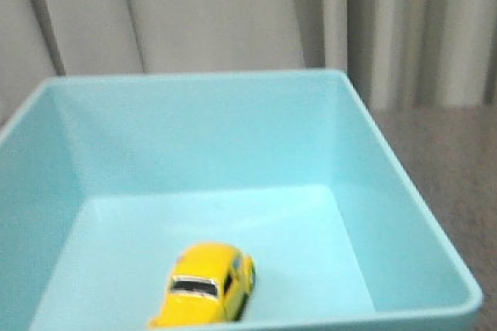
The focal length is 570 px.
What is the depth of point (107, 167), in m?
0.484
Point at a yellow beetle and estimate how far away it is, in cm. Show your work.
Location: (211, 281)
Opposite edges: (169, 276), (242, 308)
Size in the image = √((242 - 169)² + (308 - 276)²) = 80 px
True size ≈ 4.9 cm
Distance from the camera = focal length · true size / size in the image = 570 · 4.9 / 80 = 34.9 cm
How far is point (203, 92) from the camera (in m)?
0.460
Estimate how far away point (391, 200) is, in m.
0.323
